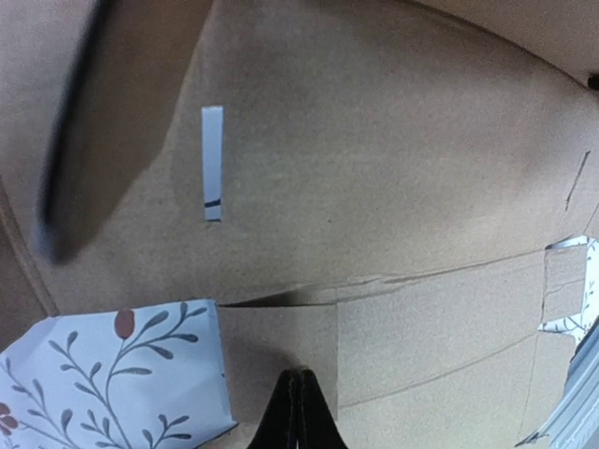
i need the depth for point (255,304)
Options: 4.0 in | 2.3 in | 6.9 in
4.0 in
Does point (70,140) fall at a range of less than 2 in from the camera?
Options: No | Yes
No
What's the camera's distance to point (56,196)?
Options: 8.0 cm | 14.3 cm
8.0 cm
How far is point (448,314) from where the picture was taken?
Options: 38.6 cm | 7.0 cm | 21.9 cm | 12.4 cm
12.4 cm
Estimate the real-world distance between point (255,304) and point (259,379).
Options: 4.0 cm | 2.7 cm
2.7 cm
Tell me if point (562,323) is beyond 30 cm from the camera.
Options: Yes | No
No
